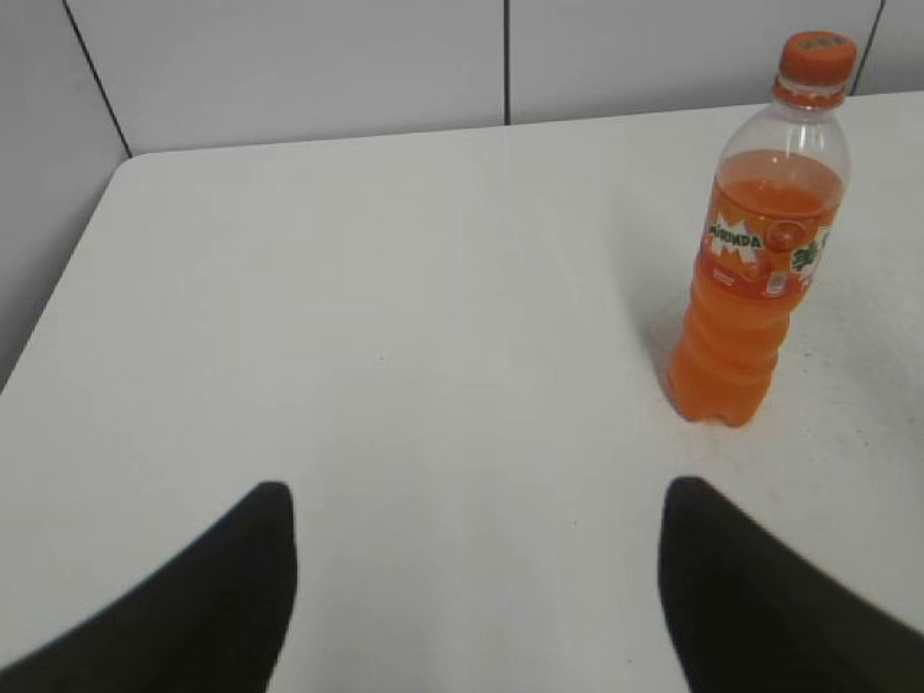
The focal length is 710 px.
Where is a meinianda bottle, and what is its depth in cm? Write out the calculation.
Position in the image: (754, 275)
Opposite edges: (700, 420), (830, 33)
Size in the image = √((830 − 700)² + (420 − 33)²) = 408 px
Actual size ≈ 22.8 cm
Distance = focal length × actual size / size in the image = 710 × 22.8 / 408 = 39.7 cm
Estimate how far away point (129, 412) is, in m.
0.482
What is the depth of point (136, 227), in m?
0.648
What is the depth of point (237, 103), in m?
0.726
